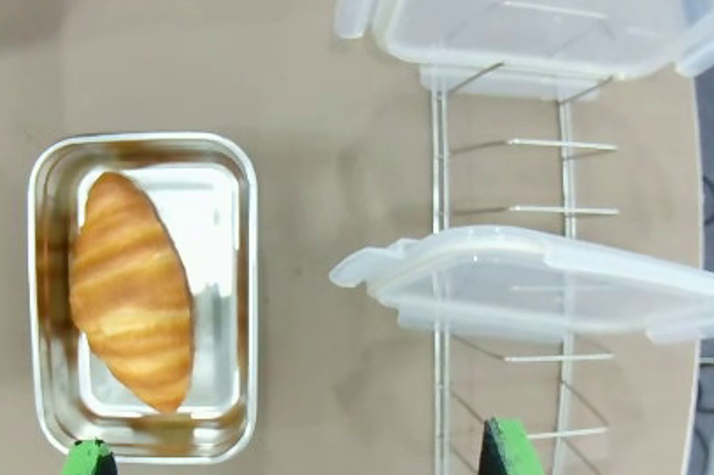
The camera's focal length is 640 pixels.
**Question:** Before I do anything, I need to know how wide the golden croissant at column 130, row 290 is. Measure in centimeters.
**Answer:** 6.8

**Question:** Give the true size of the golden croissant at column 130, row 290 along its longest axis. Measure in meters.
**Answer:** 0.125

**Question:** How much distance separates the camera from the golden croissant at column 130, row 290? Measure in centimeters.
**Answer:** 34.9

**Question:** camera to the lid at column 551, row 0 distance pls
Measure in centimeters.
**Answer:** 27.8

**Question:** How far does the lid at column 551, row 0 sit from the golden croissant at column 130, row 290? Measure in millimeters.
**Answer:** 272

